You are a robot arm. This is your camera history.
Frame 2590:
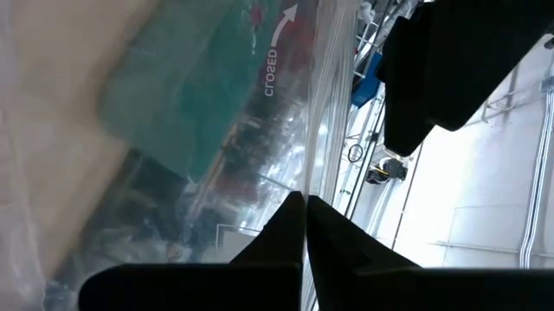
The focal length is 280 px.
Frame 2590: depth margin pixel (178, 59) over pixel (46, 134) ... 71mm
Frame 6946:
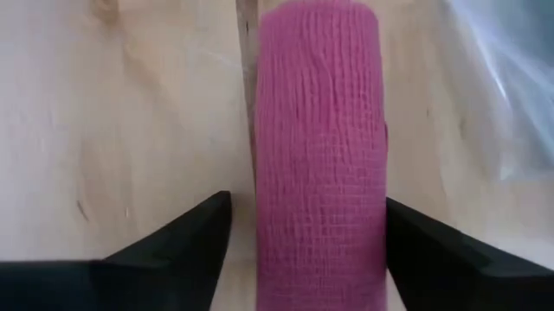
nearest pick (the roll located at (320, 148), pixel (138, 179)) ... The roll located at (320, 148)
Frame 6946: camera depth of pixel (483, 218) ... 132mm
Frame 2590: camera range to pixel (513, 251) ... 2333mm
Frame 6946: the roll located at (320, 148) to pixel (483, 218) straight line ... 108mm
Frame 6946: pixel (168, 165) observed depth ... 107mm
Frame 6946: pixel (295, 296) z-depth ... 75mm
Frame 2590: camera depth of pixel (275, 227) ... 76mm
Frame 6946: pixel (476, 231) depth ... 131mm
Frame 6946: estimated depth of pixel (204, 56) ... 112mm
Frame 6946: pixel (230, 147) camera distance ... 112mm
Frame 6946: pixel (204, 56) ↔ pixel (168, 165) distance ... 45mm
